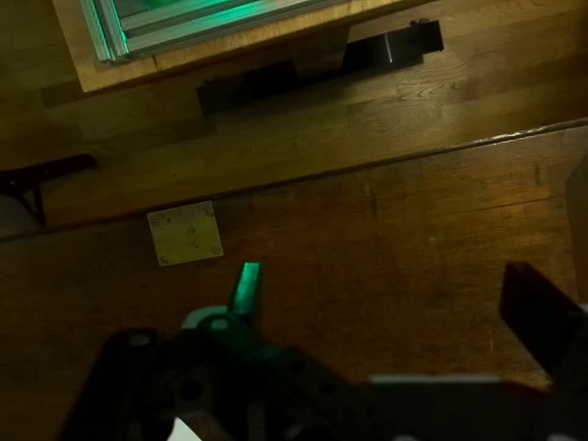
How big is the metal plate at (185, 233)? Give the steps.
Physical span ≈ 7.9 cm
Opposite edges: (153, 241), (217, 227)
Span in the image = sqrt((217 - 153)^2 + (241 - 227)^2) = 66 px
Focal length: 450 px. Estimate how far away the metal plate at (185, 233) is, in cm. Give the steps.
Depth = focal length * physical span / span in the image = 450 * 7.9 / 66 = 53.9 cm
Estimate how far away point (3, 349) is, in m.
0.567
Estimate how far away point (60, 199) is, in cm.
148.6
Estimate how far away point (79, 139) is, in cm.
144.2
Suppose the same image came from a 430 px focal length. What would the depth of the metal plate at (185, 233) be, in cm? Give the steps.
Depth = focal length * physical span / span in the image = 430 * 7.9 / 66 = 51.5 cm
